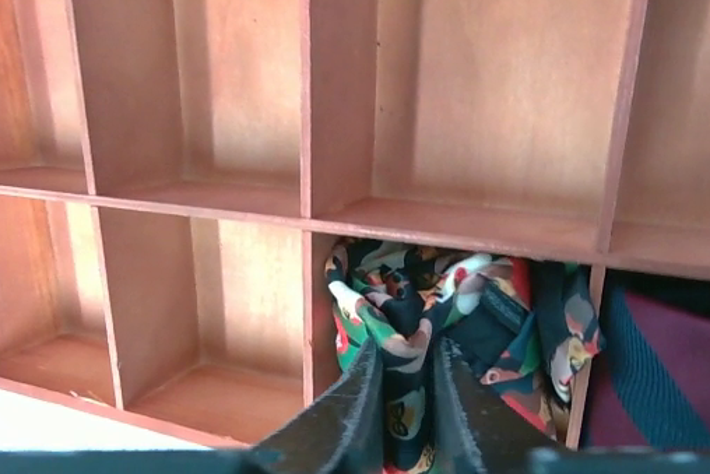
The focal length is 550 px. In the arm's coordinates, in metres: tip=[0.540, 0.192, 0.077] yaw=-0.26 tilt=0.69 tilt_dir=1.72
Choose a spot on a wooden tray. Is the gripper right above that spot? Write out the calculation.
Wooden tray: pixel (463, 224)
Spot straight below the gripper: (411, 350)
Error right in the picture ≈ 0.008 m
Error up in the picture ≈ 0.031 m
Picture right, in the arm's axes = (cos(yaw), sin(yaw)) = (cos(-0.26), sin(-0.26)) = (0.966, -0.257)
Picture up, in the arm's axes = (-sin(yaw), cos(yaw)) = (0.257, 0.966)
Move = error right * picture right + error up * picture up = 0.008 * (0.966, -0.257) + 0.031 * (0.257, 0.966) = (0.016, 0.028) m
New position = tip + move = (0.540, 0.192) + (0.016, 0.028) = (0.556, 0.220) m
Distance to move = sqrt(0.016^2 + 0.028^2) = 0.032 m
Lined up (within 0.02 m)? 0.032 >= 0.02, so no
